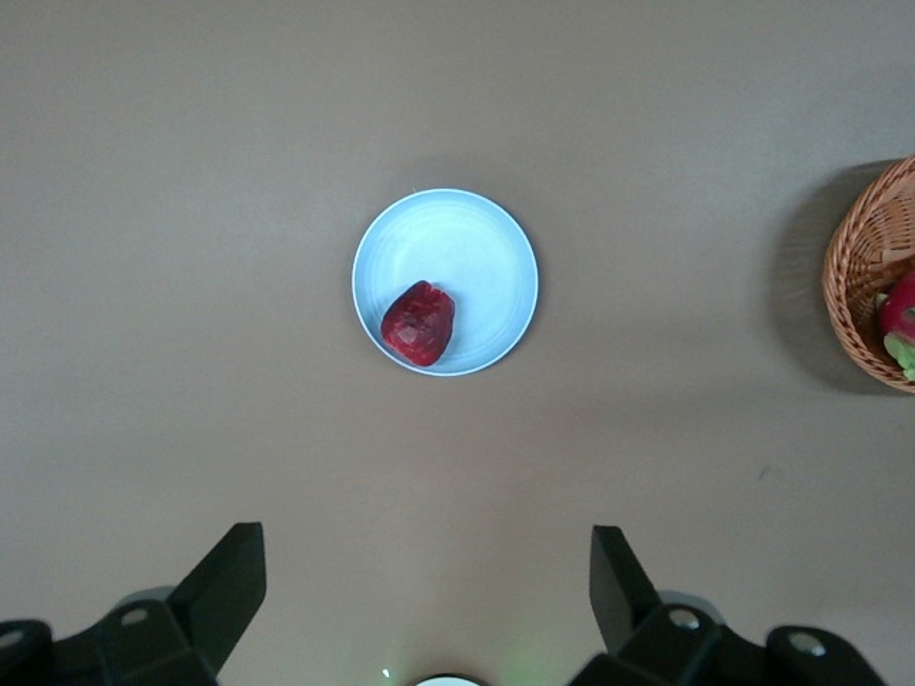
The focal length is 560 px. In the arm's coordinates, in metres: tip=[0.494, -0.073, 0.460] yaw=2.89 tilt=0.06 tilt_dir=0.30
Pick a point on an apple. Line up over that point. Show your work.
Apple: pixel (421, 323)
Where the gripper would land: (473, 357)
Error right in the picture ≈ -0.050 m
Error up in the picture ≈ 0.042 m
Picture right, in the arm's axes = (cos(yaw), sin(yaw)) = (cos(2.89), sin(2.89)) = (-0.969, 0.249)
Picture up, in the arm's axes = (-sin(yaw), cos(yaw)) = (-0.249, -0.969)
Move = error right × picture right + error up × picture up = -0.050 × (-0.969, 0.249) + 0.042 × (-0.249, -0.969) = (0.038, -0.053) m
Target = tip + move = (0.494, -0.073) + (0.038, -0.053) = (0.532, -0.126) m
Length of the move = √(0.038² + (-0.053)²) = 0.065 m
Already lined up (within 0.02 m)? 0.065 ≥ 0.02, so no
